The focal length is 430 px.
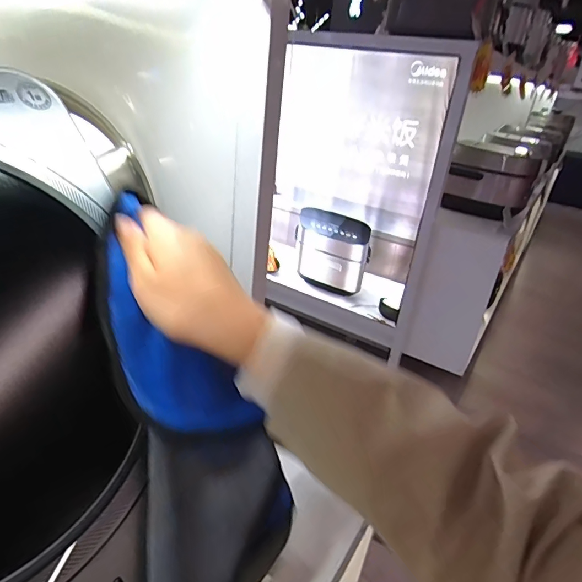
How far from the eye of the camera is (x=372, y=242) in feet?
4.116

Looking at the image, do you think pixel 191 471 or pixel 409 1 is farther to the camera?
pixel 409 1

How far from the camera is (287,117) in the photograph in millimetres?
1255

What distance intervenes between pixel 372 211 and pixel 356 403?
3.365 feet

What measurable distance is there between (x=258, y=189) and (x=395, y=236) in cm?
85.3

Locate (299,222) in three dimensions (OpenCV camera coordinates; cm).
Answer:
(2.8, -21.9, 137.2)

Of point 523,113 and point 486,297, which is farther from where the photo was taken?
point 523,113

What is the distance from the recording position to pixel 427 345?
1291 mm

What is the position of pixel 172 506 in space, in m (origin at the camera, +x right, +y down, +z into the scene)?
(-0.074, 0.134, 0.266)

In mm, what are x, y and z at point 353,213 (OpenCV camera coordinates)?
(184, -231, 1263)

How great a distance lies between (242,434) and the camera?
315mm

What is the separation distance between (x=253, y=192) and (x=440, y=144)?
32.45 inches

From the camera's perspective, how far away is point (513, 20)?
1393 millimetres

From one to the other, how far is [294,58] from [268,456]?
1.162 m

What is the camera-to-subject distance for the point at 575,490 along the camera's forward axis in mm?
242

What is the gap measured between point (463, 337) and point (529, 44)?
107.8 centimetres

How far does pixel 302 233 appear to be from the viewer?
4.527 ft

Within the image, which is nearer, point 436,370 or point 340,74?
point 340,74

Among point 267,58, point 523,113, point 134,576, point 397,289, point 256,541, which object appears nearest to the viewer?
point 134,576

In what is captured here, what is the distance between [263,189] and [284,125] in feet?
3.056

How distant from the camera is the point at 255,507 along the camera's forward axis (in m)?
0.306

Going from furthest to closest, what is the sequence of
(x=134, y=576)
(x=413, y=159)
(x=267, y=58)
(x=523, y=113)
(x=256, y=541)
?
(x=523, y=113), (x=413, y=159), (x=267, y=58), (x=256, y=541), (x=134, y=576)

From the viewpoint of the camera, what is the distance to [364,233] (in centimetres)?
126.2
